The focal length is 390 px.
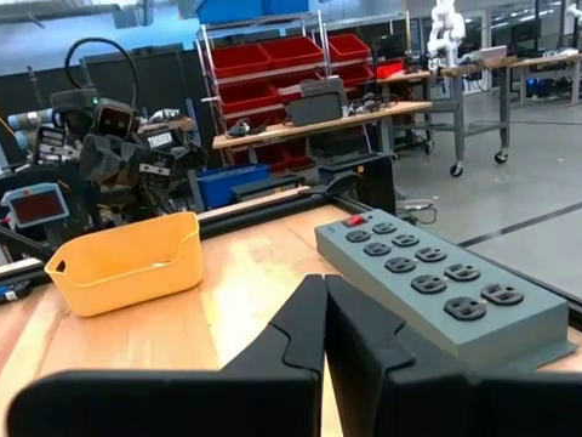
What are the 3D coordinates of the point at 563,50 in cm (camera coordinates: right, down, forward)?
(370.8, -229.0, 534.6)

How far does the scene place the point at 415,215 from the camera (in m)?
2.821

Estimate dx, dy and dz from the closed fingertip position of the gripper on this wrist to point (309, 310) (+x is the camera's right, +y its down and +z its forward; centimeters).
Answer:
(-0.6, 0.0, -2.7)

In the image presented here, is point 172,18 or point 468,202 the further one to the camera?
point 172,18

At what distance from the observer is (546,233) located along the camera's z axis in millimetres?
2243

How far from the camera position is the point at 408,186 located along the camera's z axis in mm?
3498

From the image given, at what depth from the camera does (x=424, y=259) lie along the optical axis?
421 mm

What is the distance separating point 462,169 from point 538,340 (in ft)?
12.045

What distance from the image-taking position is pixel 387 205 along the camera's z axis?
245.4cm

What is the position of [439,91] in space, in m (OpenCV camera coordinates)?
(1.478, -1.262, 3.921)

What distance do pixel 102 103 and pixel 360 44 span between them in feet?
13.513

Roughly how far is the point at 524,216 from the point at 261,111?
2.112m

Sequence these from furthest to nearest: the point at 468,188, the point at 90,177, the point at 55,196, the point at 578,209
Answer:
the point at 468,188, the point at 578,209, the point at 55,196, the point at 90,177

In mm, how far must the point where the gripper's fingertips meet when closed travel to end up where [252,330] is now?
340

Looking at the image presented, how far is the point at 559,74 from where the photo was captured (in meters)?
5.681

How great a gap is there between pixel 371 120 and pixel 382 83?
3.286ft

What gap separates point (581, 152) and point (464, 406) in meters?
4.440

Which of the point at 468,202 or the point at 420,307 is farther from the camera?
the point at 468,202

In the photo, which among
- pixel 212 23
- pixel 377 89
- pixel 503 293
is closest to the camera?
pixel 503 293

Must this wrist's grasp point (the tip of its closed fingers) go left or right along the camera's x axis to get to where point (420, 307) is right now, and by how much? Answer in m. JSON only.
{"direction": "right", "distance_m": 0.104}

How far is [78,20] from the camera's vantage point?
4.415 m

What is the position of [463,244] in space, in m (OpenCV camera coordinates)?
(0.999, 0.151, 2.277)

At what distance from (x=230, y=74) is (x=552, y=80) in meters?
4.998

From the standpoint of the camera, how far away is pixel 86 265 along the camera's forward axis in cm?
59.9

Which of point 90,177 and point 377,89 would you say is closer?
point 90,177

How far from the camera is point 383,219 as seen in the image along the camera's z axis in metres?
0.556

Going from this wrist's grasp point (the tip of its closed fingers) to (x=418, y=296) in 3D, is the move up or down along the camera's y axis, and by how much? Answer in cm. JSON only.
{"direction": "down", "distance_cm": 5.3}
